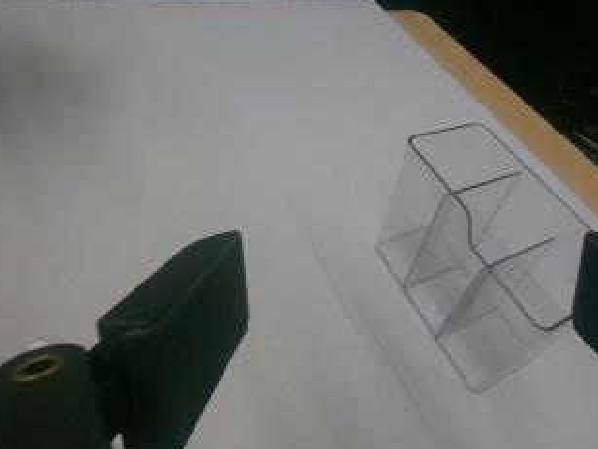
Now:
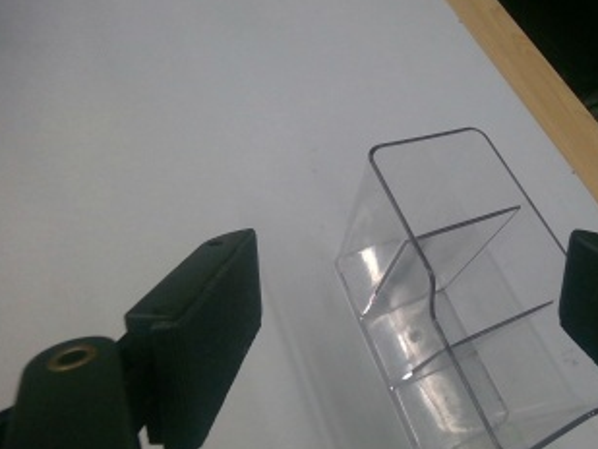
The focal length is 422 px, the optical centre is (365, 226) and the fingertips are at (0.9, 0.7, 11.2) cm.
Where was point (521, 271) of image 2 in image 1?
[532, 216]
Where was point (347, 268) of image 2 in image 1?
[386, 251]
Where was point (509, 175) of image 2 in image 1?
[510, 152]
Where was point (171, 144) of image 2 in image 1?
[228, 170]
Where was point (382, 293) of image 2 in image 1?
[418, 266]
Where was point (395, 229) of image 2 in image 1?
[430, 202]
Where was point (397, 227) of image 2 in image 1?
[437, 189]
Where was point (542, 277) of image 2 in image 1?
[547, 220]
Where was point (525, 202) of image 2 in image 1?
[524, 169]
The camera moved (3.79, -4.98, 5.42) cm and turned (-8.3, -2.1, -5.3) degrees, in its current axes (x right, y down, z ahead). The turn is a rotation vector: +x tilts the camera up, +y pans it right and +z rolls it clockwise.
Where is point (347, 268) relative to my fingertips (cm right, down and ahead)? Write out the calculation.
Same point in image 1: (386, 251)
Lens distortion: small
Without the rotation = (386, 251) rotated by (8.3, 2.1, 5.3) degrees = (402, 192)
Parallax in y = 192 - 268 = -76 px
Pixels from centre = 192 - 226 = -34 px
Depth = (focal length * move down - pixels from centre * move ahead) / parallax = (422 * (-4.98) - (-34) * 5.42) / (-76) = (-2101.56 - (-184.28)) / (-76) = -1917.28 / (-76) = 25.2 cm
Right of the camera = (x - centre x) * depth / focal length = (347 - 365) * 25.2 / 422 = -1.1 cm
Down from the camera = (y - centre y) * depth / focal length = (268 - 226) * 25.2 / 422 = 2.5 cm
From the fingertips = (right, down, depth) - fingertips = (-1.1, 2.5, 25.2) - (0.9, 0.7, 11.2) = (-2.0, 1.8, 14.0) cm
Between the fingers? no
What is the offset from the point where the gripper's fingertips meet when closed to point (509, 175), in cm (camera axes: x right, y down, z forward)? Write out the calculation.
Same point in image 1: (510, 152)
Lens distortion: small
Without the rotation = (510, 152) rotated by (8.3, 2.1, 5.3) degrees = (542, 101)
Parallax in y = 101 - 175 = -74 px
Pixels from centre = 101 - 226 = -125 px
Depth = (focal length * move down - pixels from centre * move ahead) / parallax = (422 * (-4.98) - (-125) * 5.42) / (-74) = (-2101.56 - (-677.5)) / (-74) = -1424.06 / (-74) = 19.2 cm
Right of the camera = (x - centre x) * depth / focal length = (509 - 365) * 19.2 / 422 = 6.6 cm
Down from the camera = (y - centre y) * depth / focal length = (175 - 226) * 19.2 / 422 = -2.3 cm
From the fingertips = (right, down, depth) - fingertips = (6.6, -2.3, 19.2) - (0.9, 0.7, 11.2) = (5.7, -3.0, 8.0) cm
Between the fingers? no
